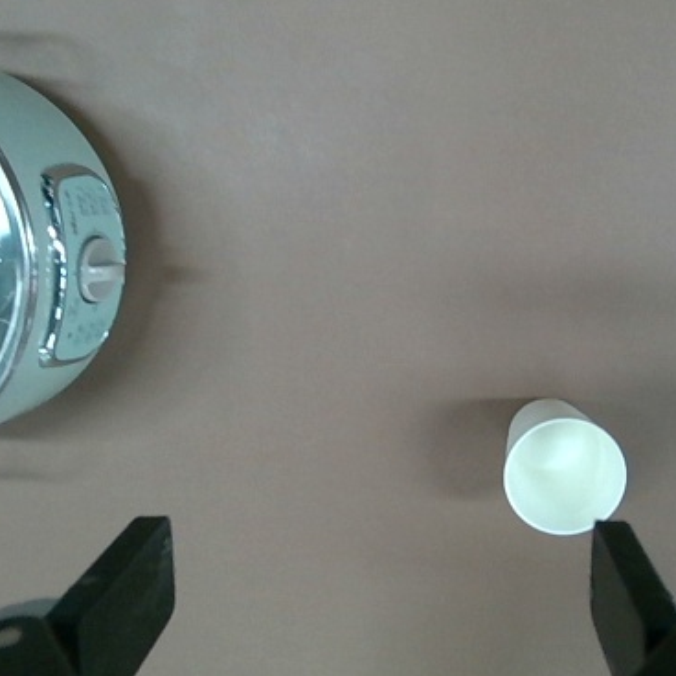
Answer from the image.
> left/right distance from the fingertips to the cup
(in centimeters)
My estimate is 10.1 cm to the right.
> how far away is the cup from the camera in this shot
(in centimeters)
Roughly 52.5 cm from the viewpoint.
